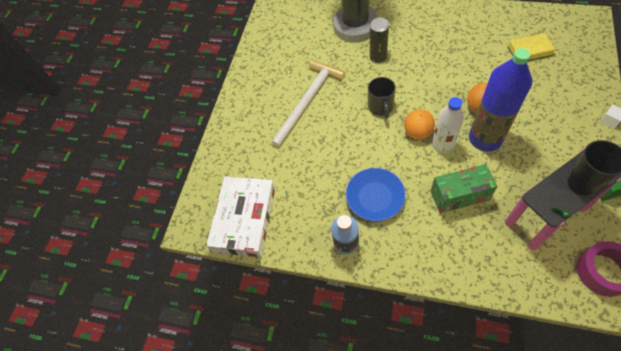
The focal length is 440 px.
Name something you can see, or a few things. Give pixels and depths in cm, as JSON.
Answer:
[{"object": "box", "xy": [463, 188], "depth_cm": 102.8}, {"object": "plate", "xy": [376, 194], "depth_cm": 112.5}, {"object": "block", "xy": [612, 117], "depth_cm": 112.3}, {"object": "hammer", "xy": [307, 97], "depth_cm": 127.1}]

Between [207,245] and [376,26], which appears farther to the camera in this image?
[376,26]

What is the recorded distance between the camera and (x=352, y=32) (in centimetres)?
135.9

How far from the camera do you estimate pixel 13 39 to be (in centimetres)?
235.5

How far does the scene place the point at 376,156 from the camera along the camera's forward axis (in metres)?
1.18

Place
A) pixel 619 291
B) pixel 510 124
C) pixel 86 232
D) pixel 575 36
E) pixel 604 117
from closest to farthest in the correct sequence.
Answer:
pixel 619 291
pixel 510 124
pixel 604 117
pixel 575 36
pixel 86 232

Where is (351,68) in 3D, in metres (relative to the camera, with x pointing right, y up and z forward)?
(0.122, 0.323, 1.337)

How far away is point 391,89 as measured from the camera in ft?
4.03

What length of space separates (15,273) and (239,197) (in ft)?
5.58

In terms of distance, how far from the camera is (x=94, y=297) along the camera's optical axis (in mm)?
2066

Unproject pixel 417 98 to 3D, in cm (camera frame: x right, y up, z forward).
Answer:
(30.2, 21.9, 125.9)

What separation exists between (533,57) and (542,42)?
0.165 ft

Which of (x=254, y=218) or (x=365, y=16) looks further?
(x=365, y=16)

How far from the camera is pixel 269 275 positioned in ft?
6.66

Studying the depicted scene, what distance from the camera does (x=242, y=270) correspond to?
6.734ft

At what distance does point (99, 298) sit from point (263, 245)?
136.6cm

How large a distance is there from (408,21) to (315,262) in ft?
2.73

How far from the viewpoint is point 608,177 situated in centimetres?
81.8
